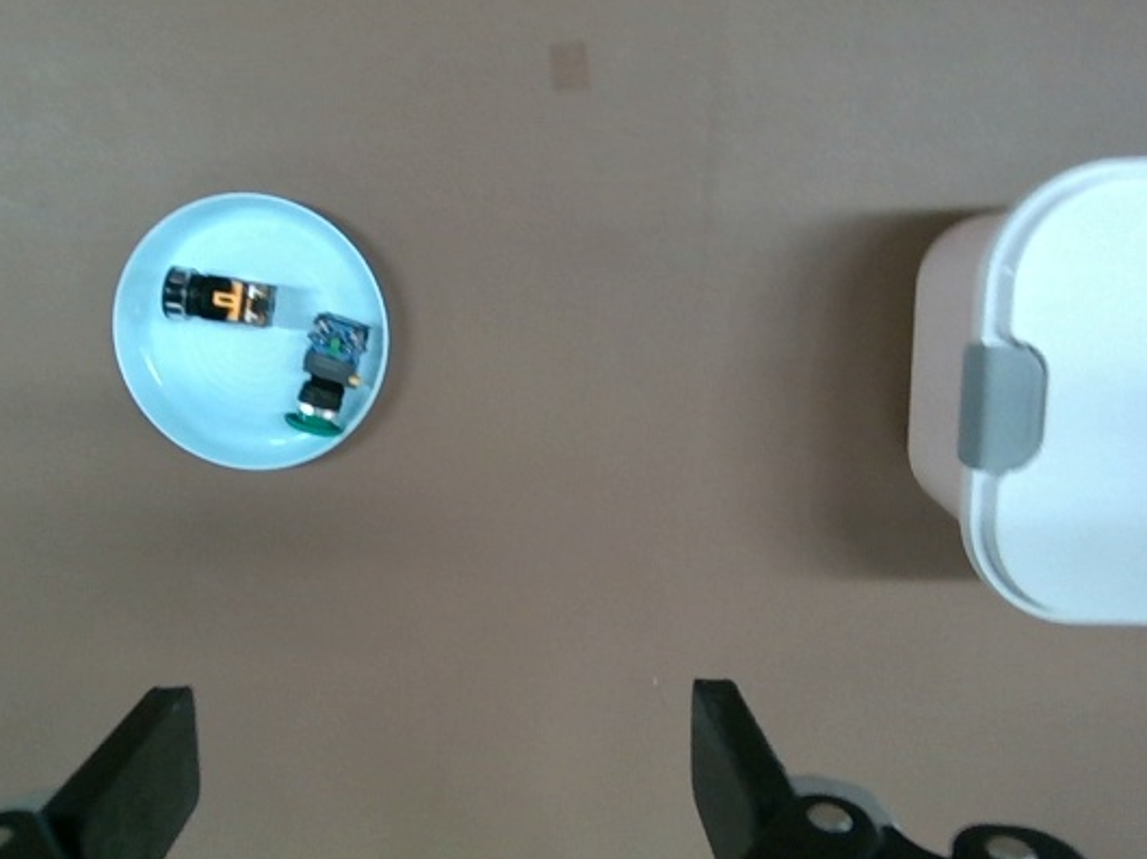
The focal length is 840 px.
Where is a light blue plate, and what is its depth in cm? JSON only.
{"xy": [182, 420], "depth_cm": 58.1}
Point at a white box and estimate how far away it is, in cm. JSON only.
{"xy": [1104, 416], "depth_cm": 40.5}
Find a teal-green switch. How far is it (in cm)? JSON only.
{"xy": [323, 373], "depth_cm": 54.3}
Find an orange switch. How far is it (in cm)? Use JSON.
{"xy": [226, 299], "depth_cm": 53.4}
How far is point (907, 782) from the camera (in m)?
0.610
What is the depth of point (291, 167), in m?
0.556
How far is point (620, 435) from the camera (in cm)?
57.7
